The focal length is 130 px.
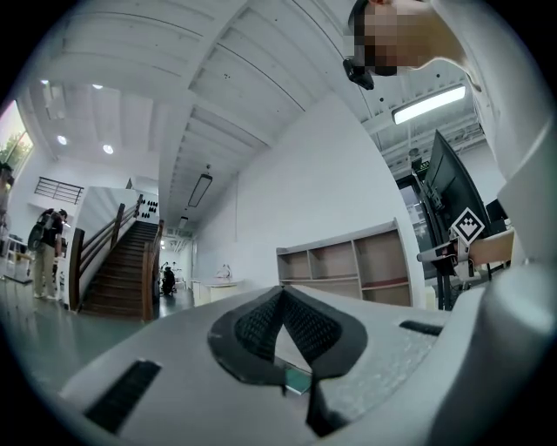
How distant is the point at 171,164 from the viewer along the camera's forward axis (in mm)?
1747

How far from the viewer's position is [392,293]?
1.867 feet

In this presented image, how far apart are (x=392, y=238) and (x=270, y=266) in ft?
3.612

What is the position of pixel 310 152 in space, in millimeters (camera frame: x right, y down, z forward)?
(296, -691, 1213)

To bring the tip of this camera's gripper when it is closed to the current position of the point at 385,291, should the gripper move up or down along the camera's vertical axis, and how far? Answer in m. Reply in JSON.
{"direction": "down", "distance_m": 0.356}

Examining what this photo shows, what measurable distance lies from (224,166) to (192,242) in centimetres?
367.6

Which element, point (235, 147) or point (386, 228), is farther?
point (235, 147)

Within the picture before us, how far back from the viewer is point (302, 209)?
1.170 meters

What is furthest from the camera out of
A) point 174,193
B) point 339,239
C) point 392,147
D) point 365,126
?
point 174,193

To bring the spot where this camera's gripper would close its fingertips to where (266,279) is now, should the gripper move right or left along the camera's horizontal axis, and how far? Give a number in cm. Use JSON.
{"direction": "left", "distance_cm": 15.7}

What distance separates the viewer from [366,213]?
77.6 cm

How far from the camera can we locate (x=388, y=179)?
0.696 metres

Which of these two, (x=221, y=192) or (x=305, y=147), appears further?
(x=221, y=192)

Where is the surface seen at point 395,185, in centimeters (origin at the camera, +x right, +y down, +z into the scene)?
(72.4, -22.7, 66.1)

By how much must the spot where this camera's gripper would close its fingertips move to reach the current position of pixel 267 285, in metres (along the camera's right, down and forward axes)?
(-0.146, 0.619, 1.204)

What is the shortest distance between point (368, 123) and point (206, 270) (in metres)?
4.273

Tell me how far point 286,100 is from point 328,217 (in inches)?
58.28

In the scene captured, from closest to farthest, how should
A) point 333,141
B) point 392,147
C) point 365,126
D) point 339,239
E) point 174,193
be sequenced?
point 339,239 < point 333,141 < point 365,126 < point 392,147 < point 174,193

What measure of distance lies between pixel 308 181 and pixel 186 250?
5538 mm

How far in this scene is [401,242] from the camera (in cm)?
51.4

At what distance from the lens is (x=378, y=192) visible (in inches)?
29.11

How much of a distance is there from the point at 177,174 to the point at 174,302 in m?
3.095

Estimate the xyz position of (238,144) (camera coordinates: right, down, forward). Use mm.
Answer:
(-646, -1207, 1821)

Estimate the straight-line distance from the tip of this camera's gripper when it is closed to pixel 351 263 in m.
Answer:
0.847

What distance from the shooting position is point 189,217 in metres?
3.818

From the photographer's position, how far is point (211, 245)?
2.762 metres
